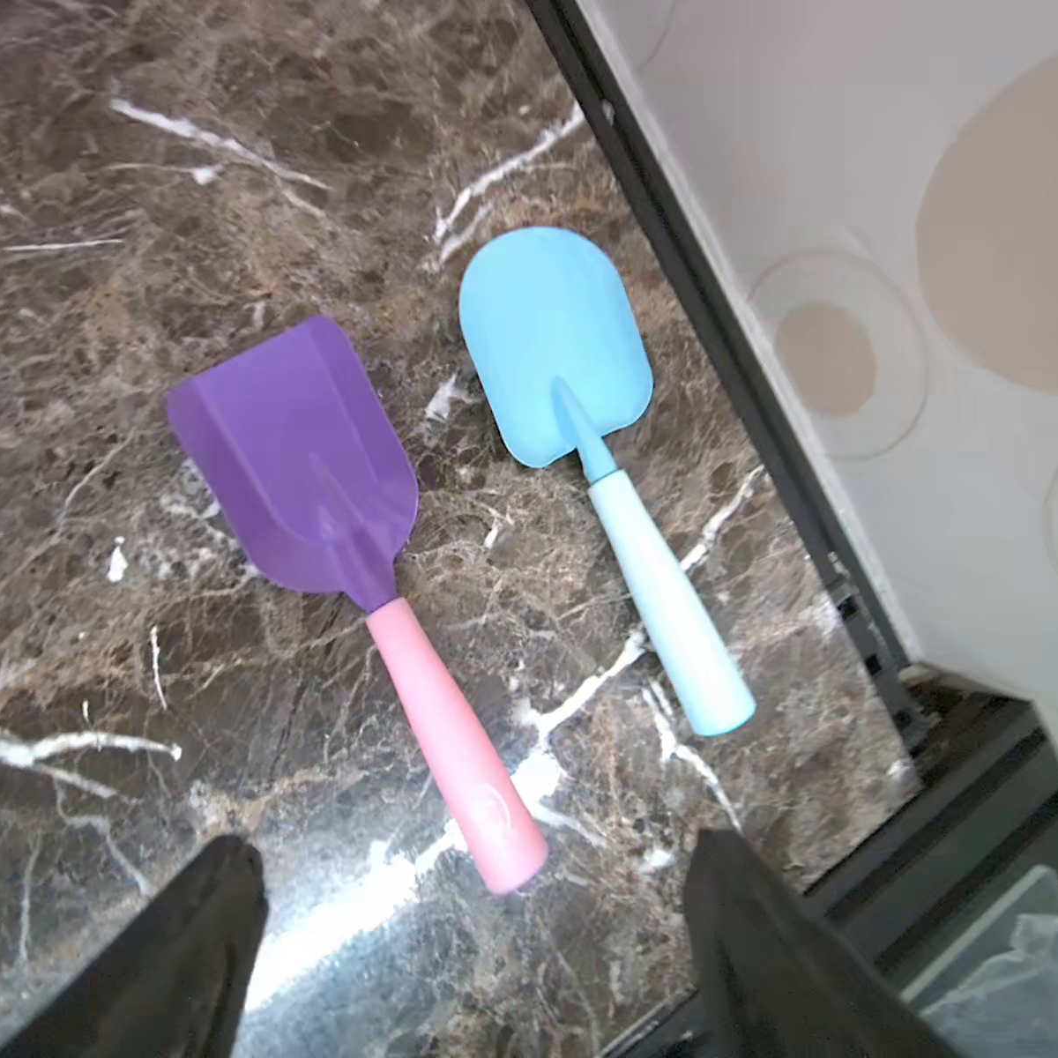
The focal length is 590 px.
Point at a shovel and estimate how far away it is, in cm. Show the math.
Pixel: (280, 424)
Opposite edges: (245, 353), (513, 889)
Apparent span = sqrt((513 - 245)^2 + (889 - 353)^2) = 599 px
True span: about 19.8 cm
Depth = focal length * true span / apparent span = 590 * 19.8 / 599 = 19.5 cm
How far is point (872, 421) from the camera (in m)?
0.29
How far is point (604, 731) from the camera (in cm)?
24.8
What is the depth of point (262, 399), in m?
0.21
